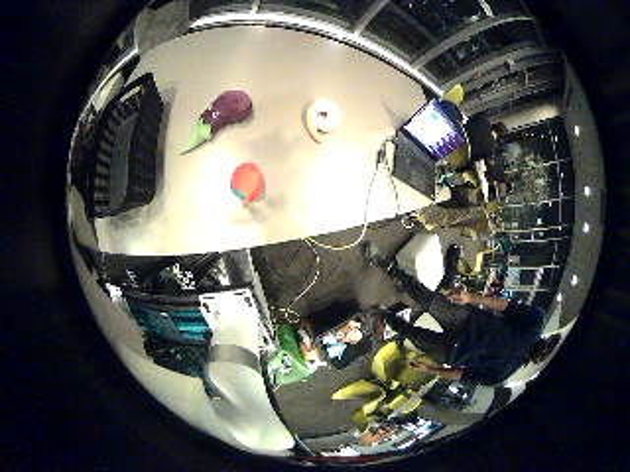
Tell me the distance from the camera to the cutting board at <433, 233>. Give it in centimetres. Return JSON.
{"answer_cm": null}
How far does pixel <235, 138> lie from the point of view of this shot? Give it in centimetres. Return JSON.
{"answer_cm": 34}
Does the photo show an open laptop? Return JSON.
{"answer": true}
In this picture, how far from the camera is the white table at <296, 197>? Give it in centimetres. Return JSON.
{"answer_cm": 41}
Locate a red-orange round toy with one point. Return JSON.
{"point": [249, 183]}
